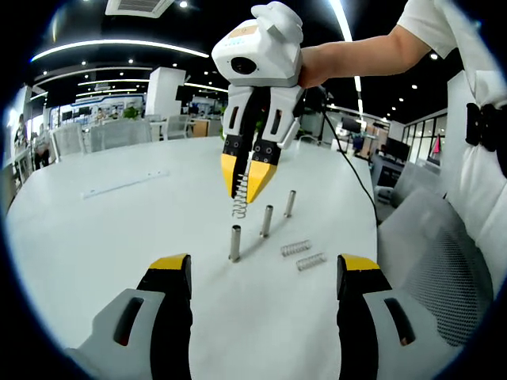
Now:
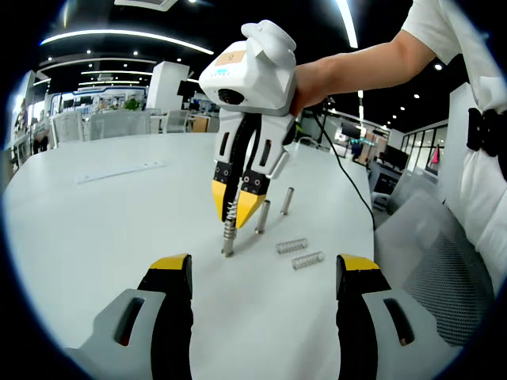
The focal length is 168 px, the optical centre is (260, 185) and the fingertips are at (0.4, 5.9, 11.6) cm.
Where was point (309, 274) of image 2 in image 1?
[313, 275]
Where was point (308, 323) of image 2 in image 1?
[311, 323]
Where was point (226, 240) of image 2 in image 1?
[231, 247]
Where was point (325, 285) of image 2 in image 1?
[328, 285]
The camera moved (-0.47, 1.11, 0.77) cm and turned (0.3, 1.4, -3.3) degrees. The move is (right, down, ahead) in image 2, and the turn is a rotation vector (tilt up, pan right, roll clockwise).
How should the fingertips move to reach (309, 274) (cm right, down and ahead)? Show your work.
In image 1: (313, 275)
Lens distortion: too large to triangulate
Estimated depth ≈ 20.1 cm
Right of the camera ≈ 6.8 cm
Down from the camera ≈ 12.3 cm
From the fingertips = (right, down, depth) - fingertips = (6.8, 12.3, 20.1) - (0.4, 5.9, 11.6) = (6.4, 6.4, 8.5) cm
Between the fingers? no
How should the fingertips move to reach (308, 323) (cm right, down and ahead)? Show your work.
In image 1: (311, 323)
Lens distortion: too large to triangulate
Estimated depth ≈ 13.1 cm
Right of the camera ≈ 5.3 cm
Down from the camera ≈ 15.0 cm
From the fingertips = (right, down, depth) - fingertips = (5.3, 15.0, 13.1) - (0.4, 5.9, 11.6) = (4.9, 9.1, 1.5) cm
Between the fingers? no
